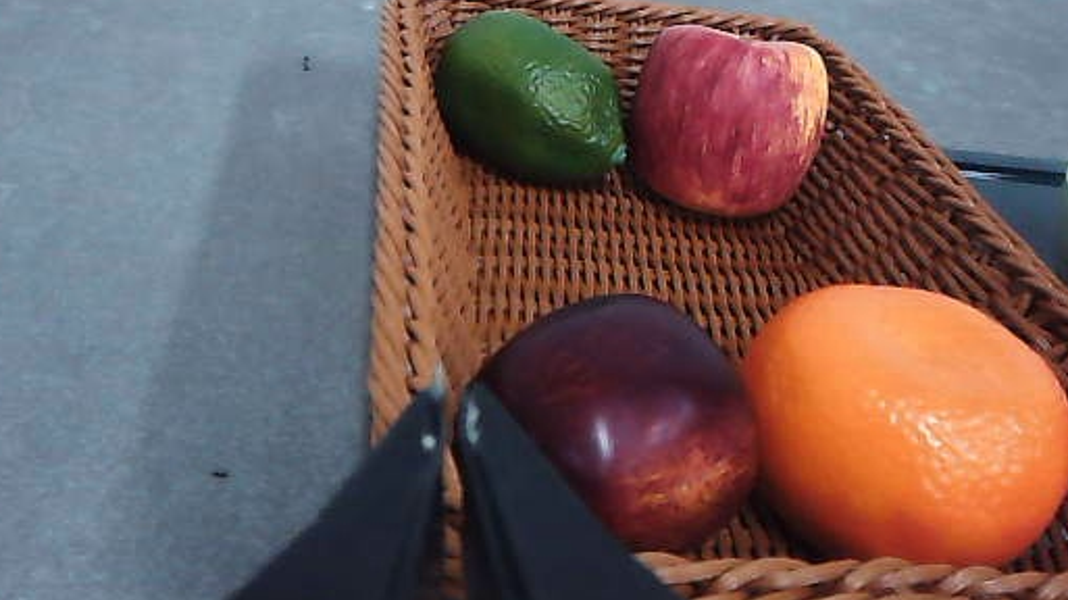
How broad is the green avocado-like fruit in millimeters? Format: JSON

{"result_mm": 79}

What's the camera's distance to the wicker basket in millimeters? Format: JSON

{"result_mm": 336}

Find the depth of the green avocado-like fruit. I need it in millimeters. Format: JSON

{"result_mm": 351}

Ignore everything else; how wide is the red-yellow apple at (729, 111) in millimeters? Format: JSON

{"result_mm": 67}

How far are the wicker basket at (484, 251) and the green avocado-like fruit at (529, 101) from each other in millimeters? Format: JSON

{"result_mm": 59}

